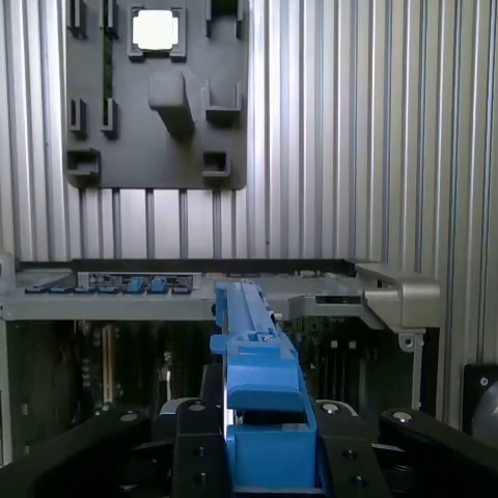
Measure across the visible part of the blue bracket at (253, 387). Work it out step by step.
True size ~ 2.1 cm
Edge pixels: (226, 392), (303, 380)
Size in pixels = sqrt((303 - 226)**2 + (392 - 380)**2) = 78 px
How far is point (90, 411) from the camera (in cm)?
47.4
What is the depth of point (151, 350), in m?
0.478
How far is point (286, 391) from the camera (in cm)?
10.7
